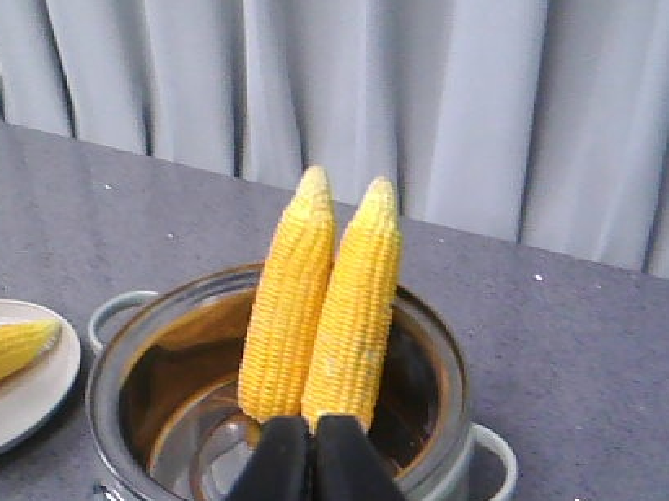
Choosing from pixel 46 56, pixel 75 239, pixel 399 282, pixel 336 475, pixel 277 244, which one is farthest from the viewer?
pixel 46 56

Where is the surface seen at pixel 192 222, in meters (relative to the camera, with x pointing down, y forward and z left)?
(-0.031, 0.885, 0.156)

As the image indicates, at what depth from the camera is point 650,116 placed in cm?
70.6

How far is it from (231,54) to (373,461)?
0.841 metres

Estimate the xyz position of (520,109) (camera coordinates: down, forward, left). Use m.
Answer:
(-0.131, 0.758, -0.172)

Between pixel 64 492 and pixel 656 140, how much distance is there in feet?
1.867

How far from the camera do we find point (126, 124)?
3.300ft

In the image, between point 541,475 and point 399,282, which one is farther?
point 399,282

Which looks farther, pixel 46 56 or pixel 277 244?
pixel 46 56

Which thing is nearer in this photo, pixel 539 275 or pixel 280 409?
pixel 280 409

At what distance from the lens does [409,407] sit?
554 millimetres

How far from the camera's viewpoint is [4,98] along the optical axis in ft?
3.541

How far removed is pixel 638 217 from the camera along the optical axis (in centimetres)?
76.7

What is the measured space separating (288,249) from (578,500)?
0.275 meters

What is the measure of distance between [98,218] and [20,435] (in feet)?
1.121

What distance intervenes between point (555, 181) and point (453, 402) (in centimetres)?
38.9

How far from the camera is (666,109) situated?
0.700 meters

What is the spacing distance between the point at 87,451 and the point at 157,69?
47.5 cm

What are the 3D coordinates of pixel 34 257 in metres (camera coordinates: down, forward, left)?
(0.008, 0.836, 0.313)

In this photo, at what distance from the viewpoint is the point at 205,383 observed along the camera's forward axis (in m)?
0.597

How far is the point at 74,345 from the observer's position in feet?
2.247

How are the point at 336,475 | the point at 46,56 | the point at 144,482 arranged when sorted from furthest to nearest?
1. the point at 46,56
2. the point at 144,482
3. the point at 336,475

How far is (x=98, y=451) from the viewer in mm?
455
